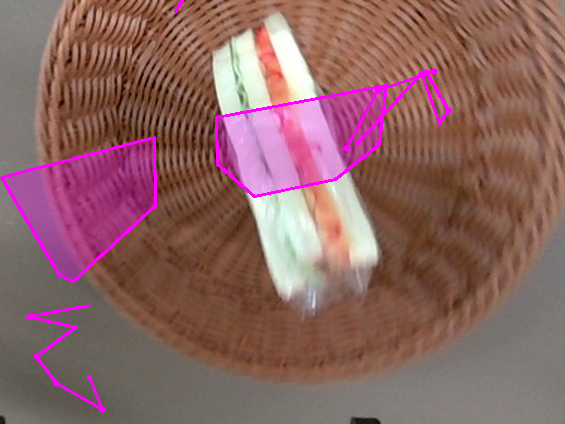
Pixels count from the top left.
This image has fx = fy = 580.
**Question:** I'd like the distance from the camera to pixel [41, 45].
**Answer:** 360 millimetres

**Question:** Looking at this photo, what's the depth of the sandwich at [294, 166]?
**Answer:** 287 millimetres

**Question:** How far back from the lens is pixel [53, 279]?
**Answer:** 412 millimetres

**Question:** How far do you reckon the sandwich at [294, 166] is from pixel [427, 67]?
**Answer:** 115 millimetres

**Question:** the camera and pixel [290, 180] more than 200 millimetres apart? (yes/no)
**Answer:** yes

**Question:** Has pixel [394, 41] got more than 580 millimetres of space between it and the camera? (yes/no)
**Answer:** no

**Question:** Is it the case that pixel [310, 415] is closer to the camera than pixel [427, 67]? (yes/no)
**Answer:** no

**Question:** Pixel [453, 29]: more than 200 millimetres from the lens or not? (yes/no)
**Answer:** yes

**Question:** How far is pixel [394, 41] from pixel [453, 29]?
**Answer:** 32 millimetres

